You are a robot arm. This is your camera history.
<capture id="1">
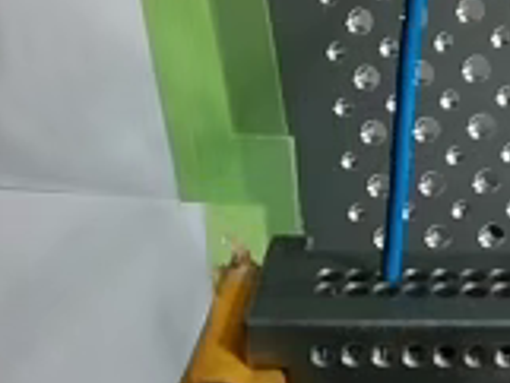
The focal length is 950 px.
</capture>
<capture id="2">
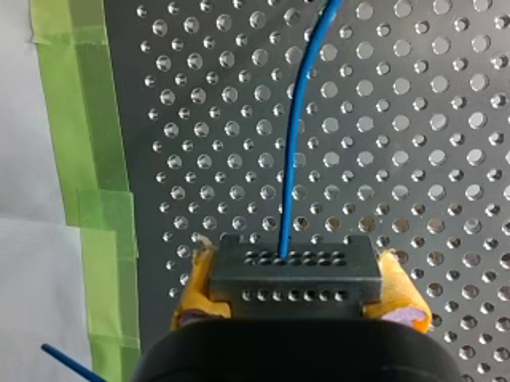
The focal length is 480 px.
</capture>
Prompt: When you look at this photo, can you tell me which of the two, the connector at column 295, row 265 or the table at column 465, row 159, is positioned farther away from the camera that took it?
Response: The more distant is the table.

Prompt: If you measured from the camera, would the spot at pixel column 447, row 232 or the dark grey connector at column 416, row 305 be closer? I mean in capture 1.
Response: The dark grey connector at column 416, row 305 is nearer the lens.

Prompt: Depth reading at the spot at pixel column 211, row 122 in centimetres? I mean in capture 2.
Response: Close to 29.7 centimetres.

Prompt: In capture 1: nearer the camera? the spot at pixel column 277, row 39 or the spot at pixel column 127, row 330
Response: the spot at pixel column 277, row 39

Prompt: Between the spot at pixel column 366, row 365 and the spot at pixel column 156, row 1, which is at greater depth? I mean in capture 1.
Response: The spot at pixel column 156, row 1 is farther.

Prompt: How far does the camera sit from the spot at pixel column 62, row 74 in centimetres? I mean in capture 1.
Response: About 39.2 centimetres.

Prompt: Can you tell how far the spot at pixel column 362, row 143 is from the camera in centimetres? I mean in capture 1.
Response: Its depth is about 34.3 centimetres.

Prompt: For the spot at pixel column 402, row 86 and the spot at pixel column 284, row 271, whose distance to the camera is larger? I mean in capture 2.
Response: I'd go with the spot at pixel column 402, row 86.

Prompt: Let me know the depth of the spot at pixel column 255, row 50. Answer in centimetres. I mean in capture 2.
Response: I'd say 28.1 centimetres.

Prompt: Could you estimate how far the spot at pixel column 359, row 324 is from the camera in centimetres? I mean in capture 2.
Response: It's about 8.4 centimetres away.

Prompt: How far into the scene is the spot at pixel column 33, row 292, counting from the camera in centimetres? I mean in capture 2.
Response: Looks like 36.7 centimetres.

